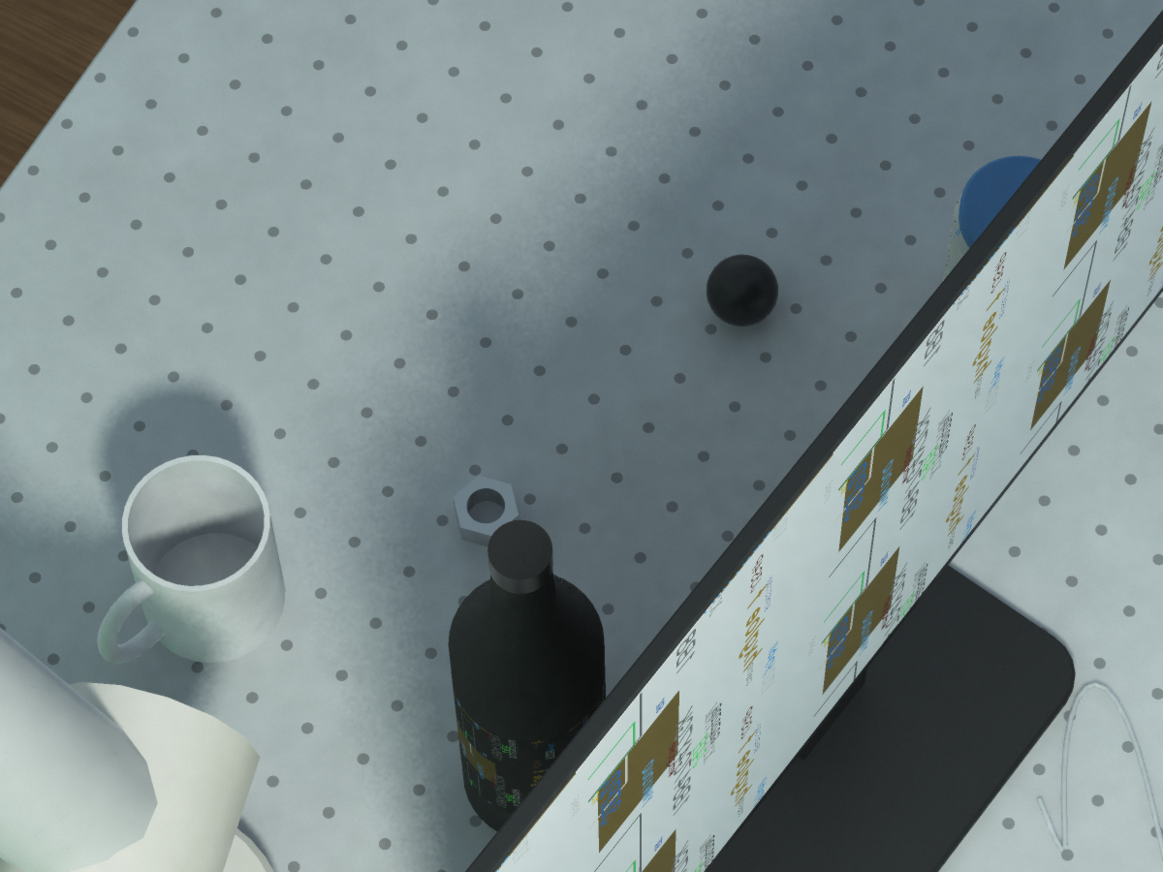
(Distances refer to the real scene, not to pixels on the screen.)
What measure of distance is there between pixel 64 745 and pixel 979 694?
542 millimetres

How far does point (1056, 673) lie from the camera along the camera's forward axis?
2.175 meters

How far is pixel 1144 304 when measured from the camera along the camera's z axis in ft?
7.097

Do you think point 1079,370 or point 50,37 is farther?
point 50,37

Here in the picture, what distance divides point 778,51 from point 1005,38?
130 mm

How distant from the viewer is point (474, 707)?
6.561ft

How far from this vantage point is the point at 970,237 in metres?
2.167

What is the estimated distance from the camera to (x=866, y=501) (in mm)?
1863

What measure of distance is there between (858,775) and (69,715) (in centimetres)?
47.6

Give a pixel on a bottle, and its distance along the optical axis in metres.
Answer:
[521,670], 1.961 metres

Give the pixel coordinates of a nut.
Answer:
(478, 495)

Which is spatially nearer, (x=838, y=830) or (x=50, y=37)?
(x=838, y=830)

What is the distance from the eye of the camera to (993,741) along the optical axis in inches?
85.03

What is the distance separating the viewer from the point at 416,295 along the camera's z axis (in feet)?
7.496

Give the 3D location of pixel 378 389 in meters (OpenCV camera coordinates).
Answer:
(-0.112, -0.025, 2.261)

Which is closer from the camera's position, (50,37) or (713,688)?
(713,688)

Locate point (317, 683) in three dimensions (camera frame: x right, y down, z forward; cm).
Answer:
(-14.1, 13.2, 218.9)

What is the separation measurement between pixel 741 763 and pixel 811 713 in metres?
0.087

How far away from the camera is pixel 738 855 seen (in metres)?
2.135
